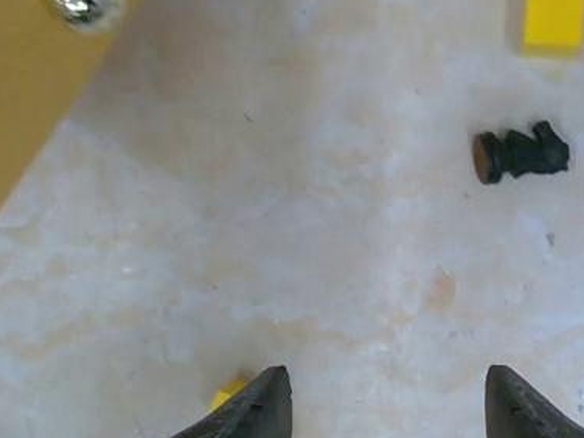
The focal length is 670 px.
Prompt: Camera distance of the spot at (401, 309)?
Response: 32.1 centimetres

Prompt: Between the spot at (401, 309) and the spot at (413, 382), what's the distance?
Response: 3.7 centimetres

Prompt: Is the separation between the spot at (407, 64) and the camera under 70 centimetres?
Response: yes

